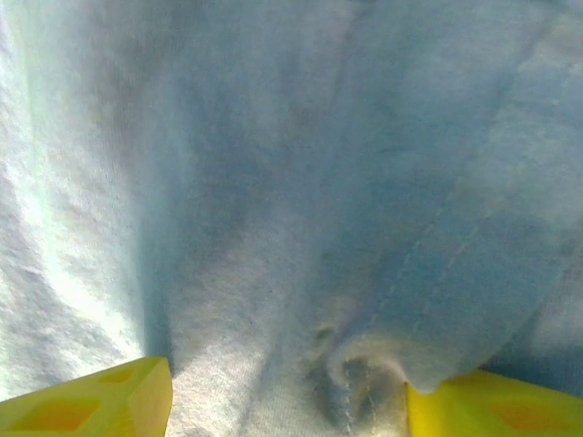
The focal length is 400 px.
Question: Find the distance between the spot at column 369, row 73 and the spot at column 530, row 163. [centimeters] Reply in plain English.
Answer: Around 3.5 cm, point to point.

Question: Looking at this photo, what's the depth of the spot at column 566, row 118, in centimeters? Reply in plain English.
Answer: Roughly 7.2 cm from the viewpoint.

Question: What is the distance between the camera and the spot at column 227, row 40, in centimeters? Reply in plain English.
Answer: Somewhere near 8.7 cm.

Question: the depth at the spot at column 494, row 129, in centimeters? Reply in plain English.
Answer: It's about 7.4 cm away.

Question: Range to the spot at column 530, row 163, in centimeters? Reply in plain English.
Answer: 7.5 cm from the camera.

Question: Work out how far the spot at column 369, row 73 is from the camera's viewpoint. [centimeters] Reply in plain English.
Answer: 7.9 cm from the camera.

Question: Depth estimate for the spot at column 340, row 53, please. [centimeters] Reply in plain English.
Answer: Around 7.9 cm.

